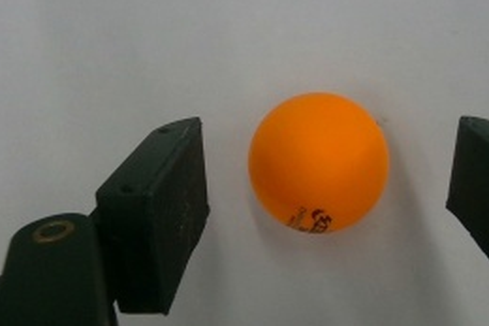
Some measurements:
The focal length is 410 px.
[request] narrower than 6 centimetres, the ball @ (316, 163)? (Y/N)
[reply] Y.
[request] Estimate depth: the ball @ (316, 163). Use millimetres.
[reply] 103
